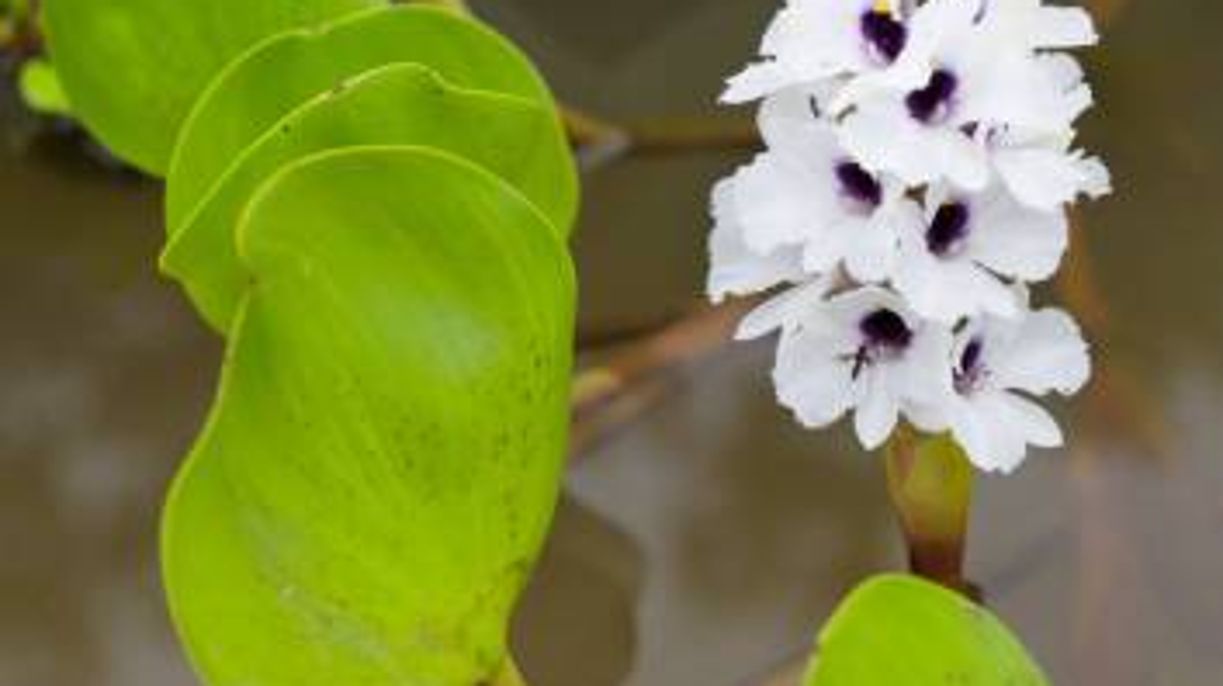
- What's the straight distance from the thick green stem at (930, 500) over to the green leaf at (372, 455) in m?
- 0.083 metres
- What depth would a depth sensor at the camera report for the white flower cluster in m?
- 0.521 metres
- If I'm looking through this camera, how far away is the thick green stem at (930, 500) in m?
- 0.577 metres
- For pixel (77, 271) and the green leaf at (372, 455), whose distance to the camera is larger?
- pixel (77, 271)
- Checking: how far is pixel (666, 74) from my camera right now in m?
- 0.779 metres
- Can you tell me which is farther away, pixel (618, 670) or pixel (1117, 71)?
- pixel (1117, 71)
